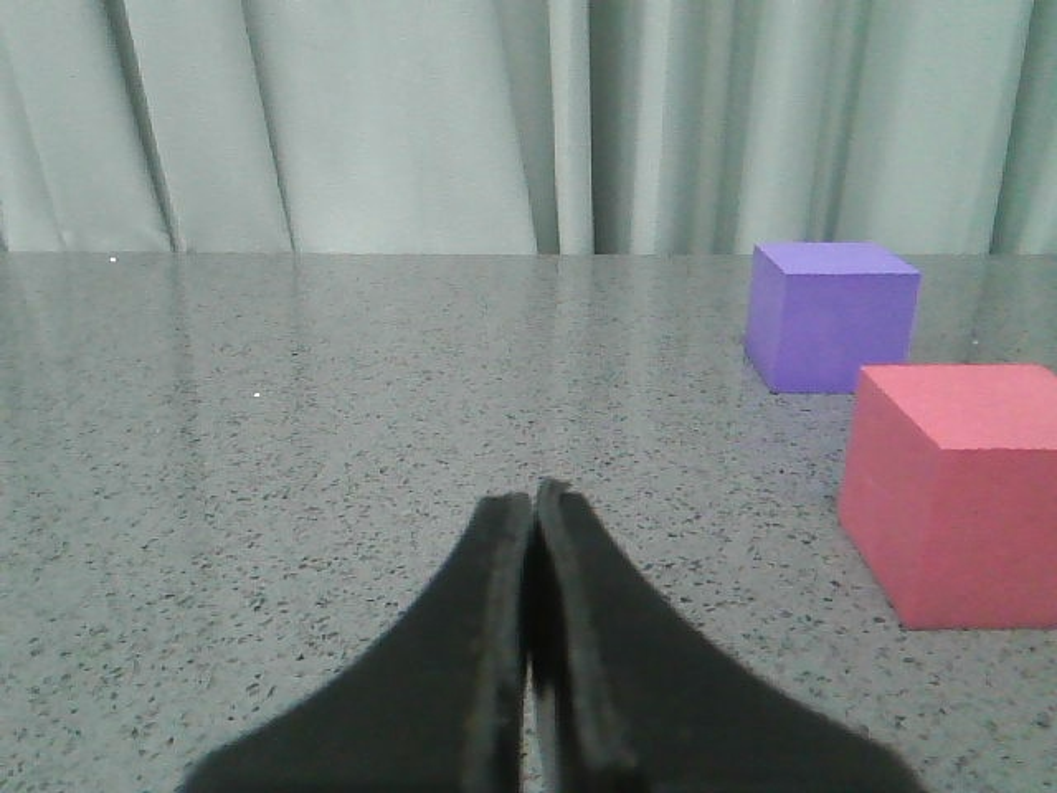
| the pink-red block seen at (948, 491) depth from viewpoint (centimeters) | 22 |
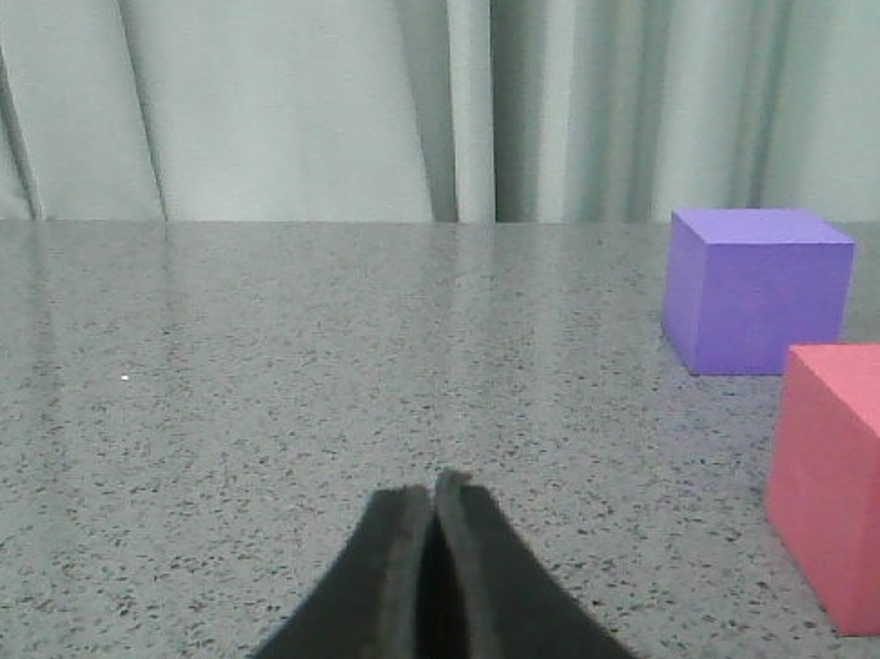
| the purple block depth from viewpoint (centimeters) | 37 |
